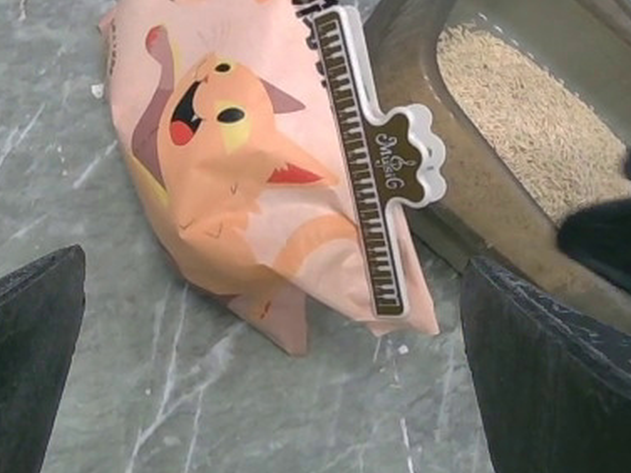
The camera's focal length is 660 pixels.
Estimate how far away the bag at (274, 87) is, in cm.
34.4
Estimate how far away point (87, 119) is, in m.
0.41
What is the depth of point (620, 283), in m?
0.21
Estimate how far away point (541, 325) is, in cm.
10.0
